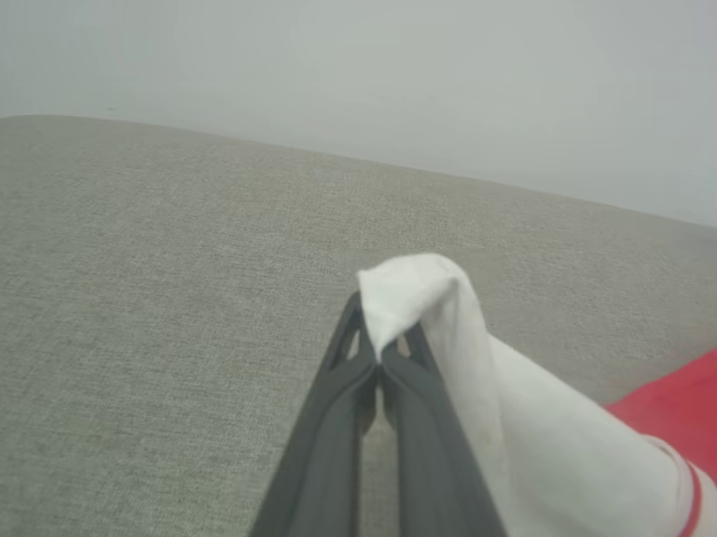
1. The point at x=566, y=96 is how far from the camera?
(A) 25cm
(B) 52cm
B
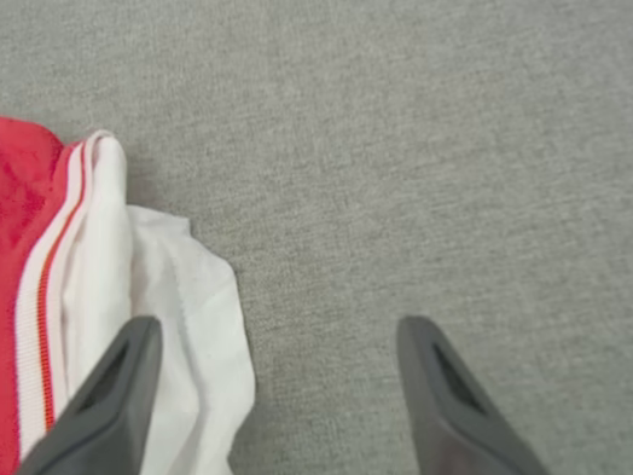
2. The point at x=392, y=90 is how far from the camera?
(A) 20cm
(B) 12cm
A
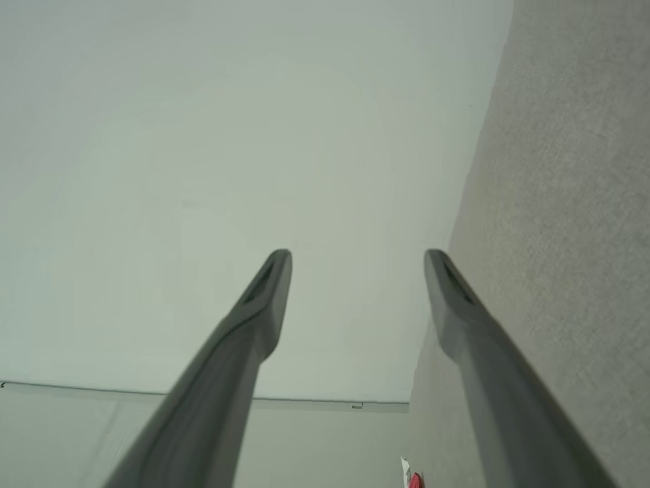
3. The point at x=383, y=192 is how far from the camera?
(A) 43cm
(B) 65cm
B
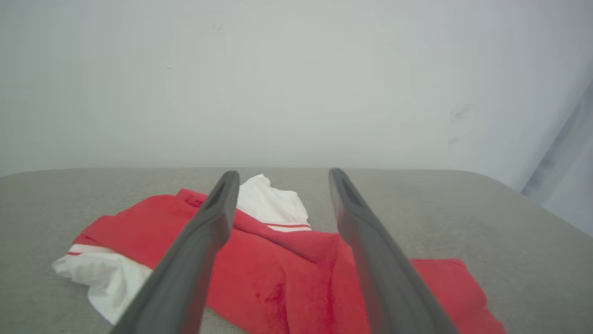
4. The point at x=131, y=139 is how far from the camera?
(A) 28cm
(B) 14cm
(C) 55cm
C
